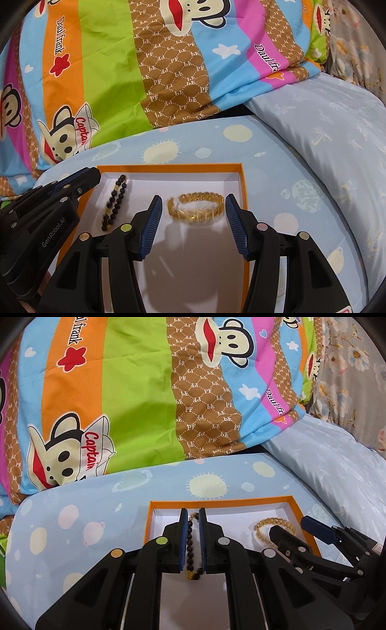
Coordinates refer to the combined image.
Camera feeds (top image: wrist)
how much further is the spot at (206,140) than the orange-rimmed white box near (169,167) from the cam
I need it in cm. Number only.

6.9

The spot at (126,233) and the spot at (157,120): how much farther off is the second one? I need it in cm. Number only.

22.1

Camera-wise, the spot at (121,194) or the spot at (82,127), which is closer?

spot at (121,194)

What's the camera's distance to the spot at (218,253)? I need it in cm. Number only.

12.3

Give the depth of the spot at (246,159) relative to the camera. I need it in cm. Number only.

20.4

